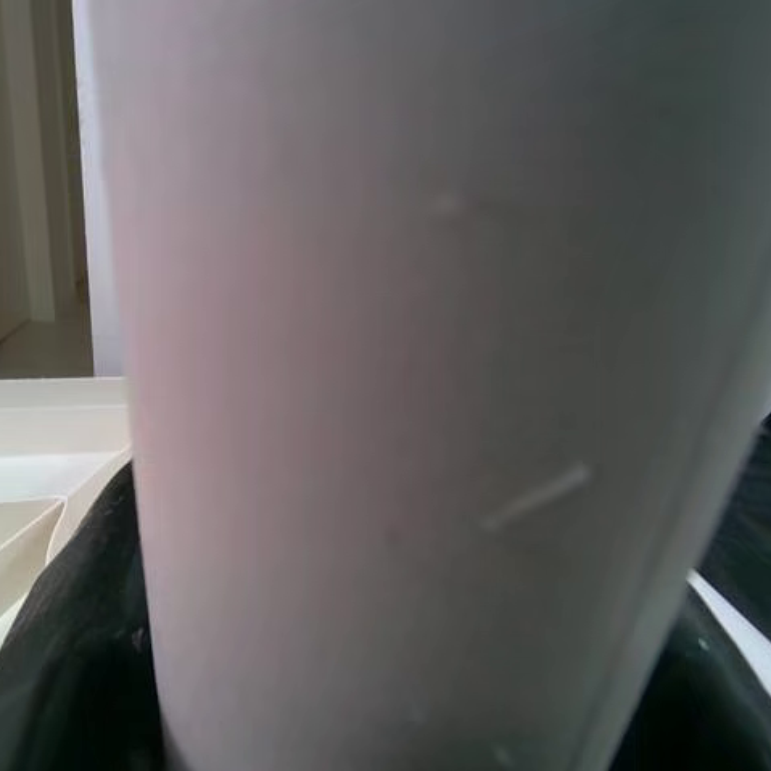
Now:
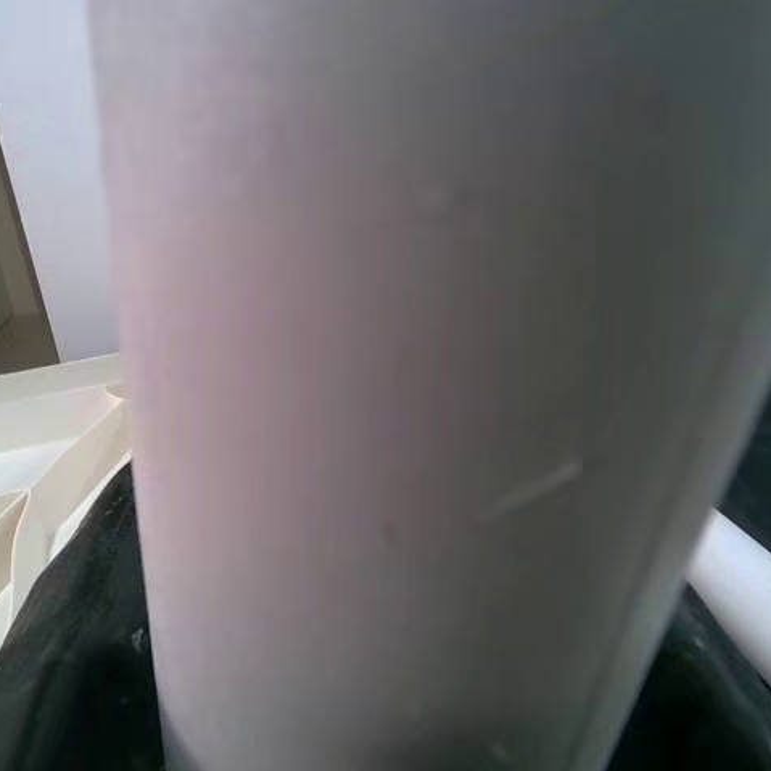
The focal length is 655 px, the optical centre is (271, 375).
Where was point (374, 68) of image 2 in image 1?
out of view
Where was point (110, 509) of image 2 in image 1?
on the gripper
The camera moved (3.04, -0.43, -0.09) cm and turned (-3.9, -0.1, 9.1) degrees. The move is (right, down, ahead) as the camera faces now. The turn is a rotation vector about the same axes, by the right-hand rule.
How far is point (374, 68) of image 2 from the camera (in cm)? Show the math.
Same point in image 1: out of view, so can't triangulate
Depth ≈ 3.9 cm
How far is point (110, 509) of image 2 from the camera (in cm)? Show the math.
Same point in image 1: it moves with the camera, so can't triangulate
Depth ≈ 7.0 cm
